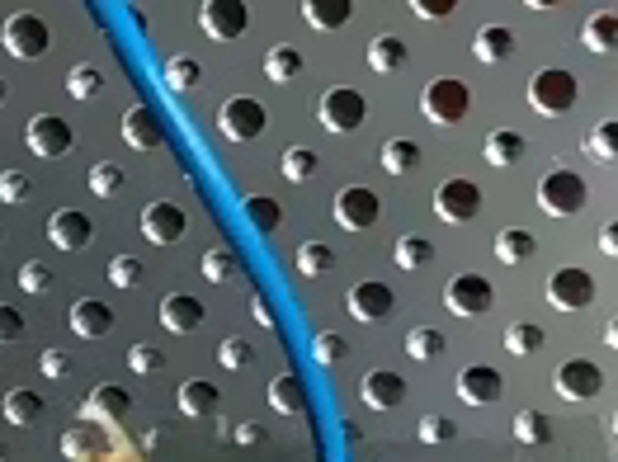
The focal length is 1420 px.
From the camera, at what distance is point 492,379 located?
11.50 inches

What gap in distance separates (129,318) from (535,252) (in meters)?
0.086

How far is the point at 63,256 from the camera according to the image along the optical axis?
11.65 inches

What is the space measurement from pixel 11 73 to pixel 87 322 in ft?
0.183

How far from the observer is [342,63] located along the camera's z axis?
0.270m

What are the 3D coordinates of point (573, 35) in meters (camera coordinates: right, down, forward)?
(0.048, -0.036, 0.260)

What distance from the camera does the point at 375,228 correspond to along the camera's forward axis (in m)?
0.281

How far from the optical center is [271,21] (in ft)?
0.886

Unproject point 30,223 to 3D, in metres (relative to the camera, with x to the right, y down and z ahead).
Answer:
(-0.057, -0.001, 0.295)

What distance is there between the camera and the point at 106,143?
0.937ft

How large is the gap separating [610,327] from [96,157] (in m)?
0.108

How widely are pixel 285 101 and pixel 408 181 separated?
2.8cm

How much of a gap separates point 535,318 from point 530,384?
0.049 feet

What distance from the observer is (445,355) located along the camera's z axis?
288mm

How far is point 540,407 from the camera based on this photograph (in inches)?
11.39

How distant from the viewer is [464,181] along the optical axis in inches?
10.96

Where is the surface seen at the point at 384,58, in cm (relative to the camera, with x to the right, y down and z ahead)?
(1.4, -3.3, 27.1)

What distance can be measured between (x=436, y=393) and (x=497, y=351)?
16mm
